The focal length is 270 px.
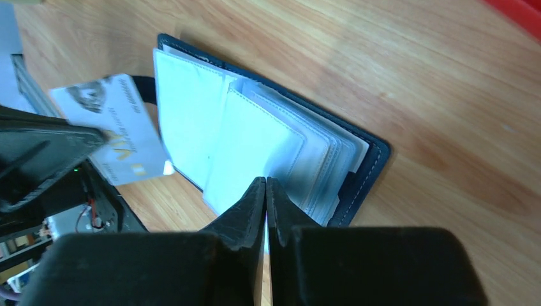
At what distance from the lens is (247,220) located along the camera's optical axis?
0.281ft

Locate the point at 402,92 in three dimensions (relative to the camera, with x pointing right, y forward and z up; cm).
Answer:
(5.3, 10.7, 2.3)

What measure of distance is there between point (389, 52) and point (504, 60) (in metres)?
0.04

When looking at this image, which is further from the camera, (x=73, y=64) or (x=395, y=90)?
(x=73, y=64)

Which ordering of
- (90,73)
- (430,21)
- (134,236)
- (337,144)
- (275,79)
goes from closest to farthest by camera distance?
(134,236) < (430,21) < (337,144) < (275,79) < (90,73)

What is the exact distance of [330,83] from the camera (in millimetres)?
126

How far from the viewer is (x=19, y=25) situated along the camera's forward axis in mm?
425

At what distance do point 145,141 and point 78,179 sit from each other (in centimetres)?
24.4

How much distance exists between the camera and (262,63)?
147 mm

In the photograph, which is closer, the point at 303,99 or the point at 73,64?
the point at 303,99

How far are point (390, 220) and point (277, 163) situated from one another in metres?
0.06

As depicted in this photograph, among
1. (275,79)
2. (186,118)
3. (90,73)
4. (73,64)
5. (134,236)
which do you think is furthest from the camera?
(73,64)

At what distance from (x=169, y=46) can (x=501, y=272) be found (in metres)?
0.20

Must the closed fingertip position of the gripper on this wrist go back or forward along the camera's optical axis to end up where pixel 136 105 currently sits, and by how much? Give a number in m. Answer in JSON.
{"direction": "forward", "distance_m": 0.039}

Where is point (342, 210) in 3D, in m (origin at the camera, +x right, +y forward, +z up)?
(0.037, 0.136, -0.029)

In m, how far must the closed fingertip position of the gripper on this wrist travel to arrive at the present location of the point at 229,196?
0.04

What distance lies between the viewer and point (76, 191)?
37.1 cm

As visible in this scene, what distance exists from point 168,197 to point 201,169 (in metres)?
0.10

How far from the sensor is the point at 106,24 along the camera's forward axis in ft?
0.81

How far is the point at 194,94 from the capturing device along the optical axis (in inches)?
6.57

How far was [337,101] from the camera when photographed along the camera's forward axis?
0.13 metres

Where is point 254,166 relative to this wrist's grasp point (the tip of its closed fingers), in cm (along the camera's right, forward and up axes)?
(-0.1, 0.4, 1.0)

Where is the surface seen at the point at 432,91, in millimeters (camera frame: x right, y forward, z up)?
(61, 101, 22)

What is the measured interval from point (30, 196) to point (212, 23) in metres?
0.18

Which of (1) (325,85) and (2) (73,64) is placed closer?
(1) (325,85)

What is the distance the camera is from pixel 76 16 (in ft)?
0.93

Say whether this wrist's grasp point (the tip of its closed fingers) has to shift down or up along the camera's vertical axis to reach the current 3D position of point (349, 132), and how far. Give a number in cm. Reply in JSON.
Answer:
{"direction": "up", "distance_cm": 2.6}
